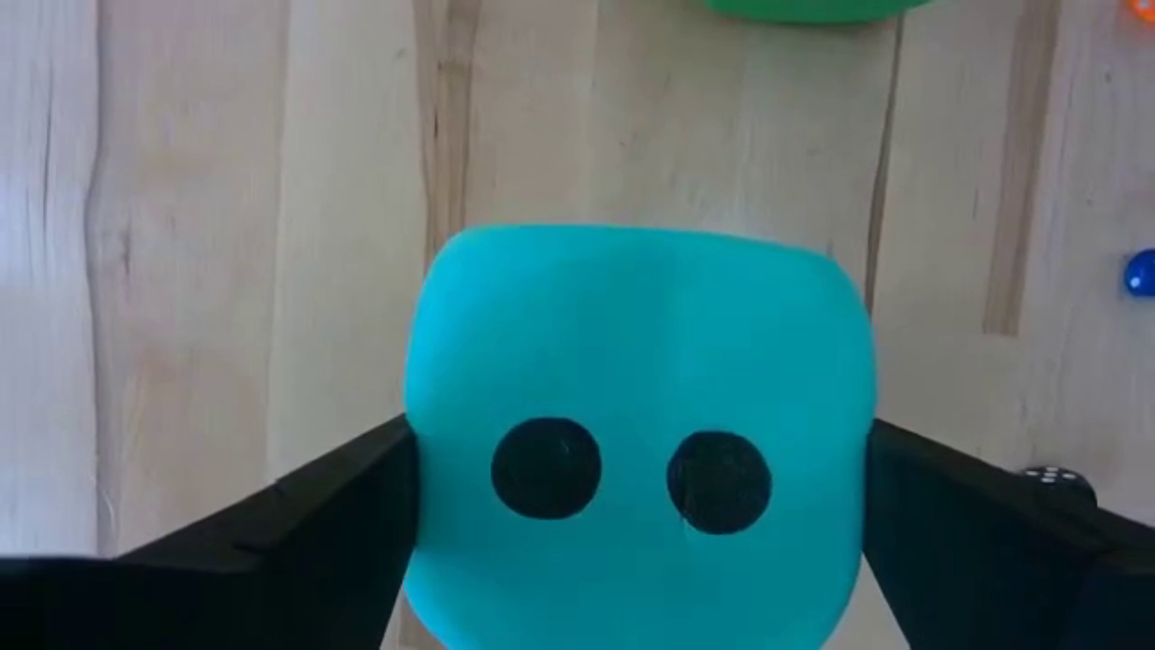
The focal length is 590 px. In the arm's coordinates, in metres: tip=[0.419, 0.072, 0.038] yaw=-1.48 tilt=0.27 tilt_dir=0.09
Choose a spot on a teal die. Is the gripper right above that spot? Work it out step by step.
Teal die: at (643, 434)
Where the gripper would land: (636, 432)
Offset right in the picture ≈ -0.001 m
Offset up in the picture ≈ 0.005 m
Picture right, in the arm's axes = (cos(yaw), sin(yaw)) = (cos(-1.48), sin(-1.48)) = (0.091, -0.996)
Picture up, in the arm's axes = (-sin(yaw), cos(yaw)) = (0.996, 0.091)
Move = offset right × picture right + offset up × picture up = -0.001 × (0.091, -0.996) + 0.005 × (0.996, 0.091) = (0.005, 0.001) m
Target = tip + move = (0.419, 0.072) + (0.005, 0.001) = (0.424, 0.073) m
Length of the move = √(0.005² + 0.001²) = 0.005 m
Lined up (within 0.02 m)? 0.005 < 0.02, so yes
